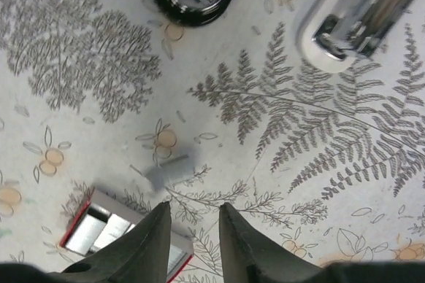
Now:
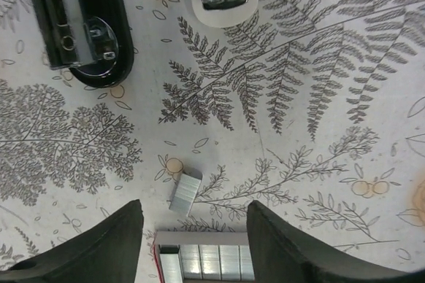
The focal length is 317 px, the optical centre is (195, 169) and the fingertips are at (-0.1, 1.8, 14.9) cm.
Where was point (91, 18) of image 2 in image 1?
out of view
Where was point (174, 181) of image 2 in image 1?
[154, 153]
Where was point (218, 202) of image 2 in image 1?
[178, 196]
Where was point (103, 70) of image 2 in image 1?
[187, 4]
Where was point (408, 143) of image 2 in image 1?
[338, 232]
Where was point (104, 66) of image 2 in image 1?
[193, 2]
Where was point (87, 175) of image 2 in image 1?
[63, 84]
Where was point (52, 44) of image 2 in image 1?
out of view
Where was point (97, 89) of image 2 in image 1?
[157, 13]
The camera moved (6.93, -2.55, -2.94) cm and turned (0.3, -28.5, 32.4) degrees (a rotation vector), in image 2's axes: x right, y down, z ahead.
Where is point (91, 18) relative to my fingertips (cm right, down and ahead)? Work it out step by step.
Same point in image 1: out of view, so can't triangulate
Depth by eye ≈ 14.6 cm
Right of the camera = (x - centre x) × depth / focal length = (91 - 195) × 14.6 / 317 = -4.8 cm
Down from the camera = (y - centre y) × depth / focal length = (18 - 169) × 14.6 / 317 = -7.0 cm
Offset = (right, down, depth) - fingertips = (-4.8, -7.0, 14.6) - (-0.1, 1.8, 14.9) = (-4.7, -8.8, -0.3) cm
Between the fingers? no
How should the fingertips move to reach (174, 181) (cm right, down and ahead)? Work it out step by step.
Same point in image 1: (154, 153)
Lens distortion: small
Corrected for the turn = (154, 153) rotated by (-0.3, 28.5, -32.4) degrees = (306, 134)
Disparity in x = 306 - 174 = 132 px
Pixels from centre = 306 - 195 = 111 px
Depth = (focal length × move right - pixels from centre × move ahead) / disparity = (317 × 6.93 - 111 × (-2.94)) / 132 = (2196.81 - (-326.34)) / 132 = 2523.15 / 132 = 19.1 cm
Right of the camera = (x - centre x) × depth / focal length = (174 - 195) × 19.1 / 317 = -1.3 cm
Down from the camera = (y - centre y) × depth / focal length = (181 - 169) × 19.1 / 317 = 0.7 cm
Offset = (right, down, depth) - fingertips = (-1.3, 0.7, 19.1) - (-0.1, 1.8, 14.9) = (-1.2, -1.1, 4.2) cm
Between the fingers? no
